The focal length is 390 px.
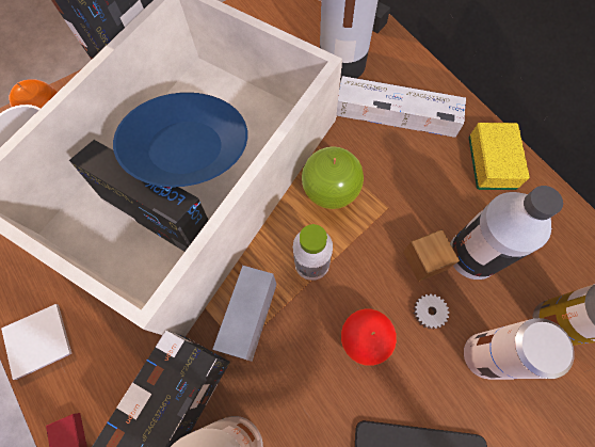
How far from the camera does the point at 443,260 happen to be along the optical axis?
18.20 inches

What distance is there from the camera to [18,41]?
168.8 cm

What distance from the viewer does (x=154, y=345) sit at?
18.80 inches

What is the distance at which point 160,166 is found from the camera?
0.463m

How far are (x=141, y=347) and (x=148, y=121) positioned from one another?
27.8cm

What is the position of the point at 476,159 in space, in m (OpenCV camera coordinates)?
(0.257, -0.092, 0.549)

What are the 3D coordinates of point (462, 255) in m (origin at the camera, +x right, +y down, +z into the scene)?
(0.204, 0.040, 0.471)

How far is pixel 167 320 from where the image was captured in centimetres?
40.6

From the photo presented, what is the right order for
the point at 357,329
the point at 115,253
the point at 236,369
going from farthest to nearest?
the point at 115,253 > the point at 236,369 > the point at 357,329

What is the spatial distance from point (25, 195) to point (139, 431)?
31.3cm

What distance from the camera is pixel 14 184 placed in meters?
0.465

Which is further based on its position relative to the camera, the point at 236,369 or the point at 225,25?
the point at 225,25

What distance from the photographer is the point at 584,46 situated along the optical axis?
571mm

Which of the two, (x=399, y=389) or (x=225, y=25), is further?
(x=225, y=25)

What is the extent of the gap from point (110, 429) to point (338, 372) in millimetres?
245

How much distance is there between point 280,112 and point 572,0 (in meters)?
0.451

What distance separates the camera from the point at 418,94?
1.861ft
